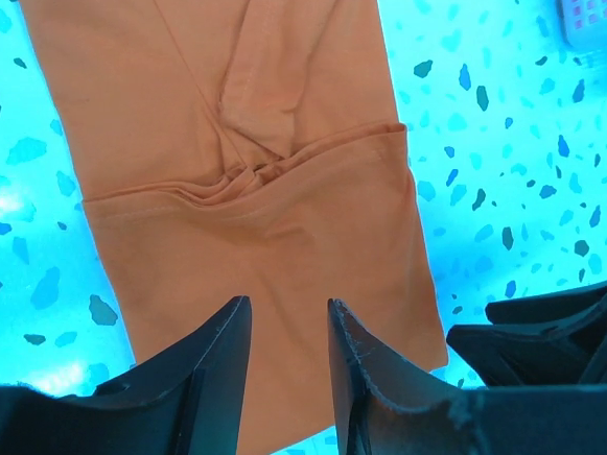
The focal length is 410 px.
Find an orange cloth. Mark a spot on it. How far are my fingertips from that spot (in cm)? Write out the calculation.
Where the fingertips would meet: pixel (288, 306), depth ~ 14.8 cm
Orange cloth: pixel (237, 137), depth ~ 24.0 cm
Ahead = object depth - fingertip depth = 24.0 - 14.8 = 9.2 cm
Right of the fingertips ~ -3.5 cm
Down from the fingertips ~ -8.4 cm
Distance = sqrt(ahead**2 + right**2 + down**2) = sqrt(9.2**2 + (-3.5)**2 + (-8.4)**2) = 12.9 cm
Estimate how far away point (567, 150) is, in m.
0.368
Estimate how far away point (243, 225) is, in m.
0.242
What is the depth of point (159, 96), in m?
0.223
